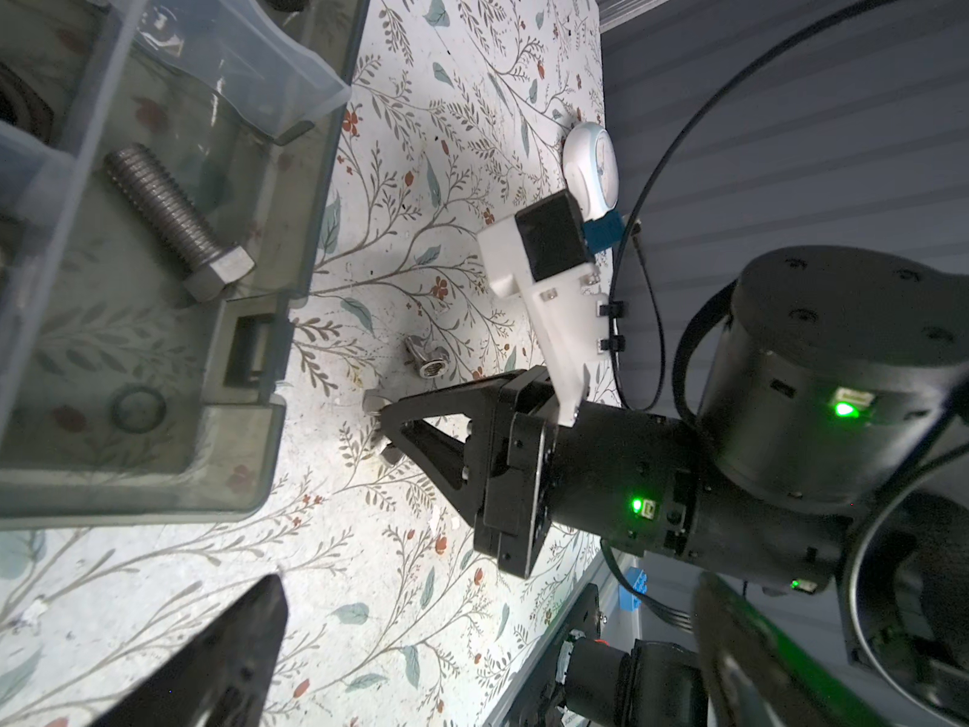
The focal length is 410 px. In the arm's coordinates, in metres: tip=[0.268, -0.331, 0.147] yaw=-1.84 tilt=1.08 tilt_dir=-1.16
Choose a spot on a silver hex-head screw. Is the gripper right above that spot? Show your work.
Silver hex-head screw: pixel (176, 220)
Spot straight below the gripper: (213, 521)
Offset right in the image ≈ -0.028 m
Offset up in the image ≈ 0.103 m
Image right, in the arm's axes = (cos(yaw), sin(yaw)) = (cos(-1.84), sin(-1.84)) = (-0.266, -0.964)
Image up, in the arm's axes = (-sin(yaw), cos(yaw)) = (0.964, -0.266)
Move = offset right × image right + offset up × image up = -0.028 × (-0.266, -0.964) + 0.103 × (0.964, -0.266) = (0.107, 0.000) m
Target = tip + move = (0.268, -0.331) + (0.107, 0.000) = (0.375, -0.331) m
Distance to move = √(0.107² + 0.000²) = 0.107 m
Lined up (within 0.02 m)? 0.107 ≥ 0.02, so no
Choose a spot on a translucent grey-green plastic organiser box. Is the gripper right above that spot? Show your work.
Translucent grey-green plastic organiser box: pixel (94, 340)
Spot straight below the gripper: (213, 521)
Offset right in the image ≈ -0.042 m
Offset up in the image ≈ 0.063 m
Image right, in the arm's axes = (cos(yaw), sin(yaw)) = (cos(-1.84), sin(-1.84)) = (-0.266, -0.964)
Image up, in the arm's axes = (-sin(yaw), cos(yaw)) = (0.964, -0.266)
Move = offset right × image right + offset up × image up = -0.042 × (-0.266, -0.964) + 0.063 × (0.964, -0.266) = (0.072, 0.024) m
Target = tip + move = (0.268, -0.331) + (0.072, 0.024) = (0.340, -0.307) m
Distance to move = √(0.072² + 0.024²) = 0.076 m
Lined up (within 0.02 m)? 0.076 ≥ 0.02, so no
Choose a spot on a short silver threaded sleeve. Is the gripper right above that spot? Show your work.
Short silver threaded sleeve: pixel (429, 359)
Spot straight below the gripper: (213, 521)
Offset right in the image ≈ 0.119 m
Offset up in the image ≈ 0.074 m
Image right, in the arm's axes = (cos(yaw), sin(yaw)) = (cos(-1.84), sin(-1.84)) = (-0.266, -0.964)
Image up, in the arm's axes = (-sin(yaw), cos(yaw)) = (0.964, -0.266)
Move = offset right × image right + offset up × image up = 0.119 × (-0.266, -0.964) + 0.074 × (0.964, -0.266) = (0.040, -0.134) m
Target = tip + move = (0.268, -0.331) + (0.040, -0.134) = (0.308, -0.465) m
Distance to move = √(0.040² + (-0.134)²) = 0.140 m
Lined up (within 0.02 m)? 0.140 ≥ 0.02, so no
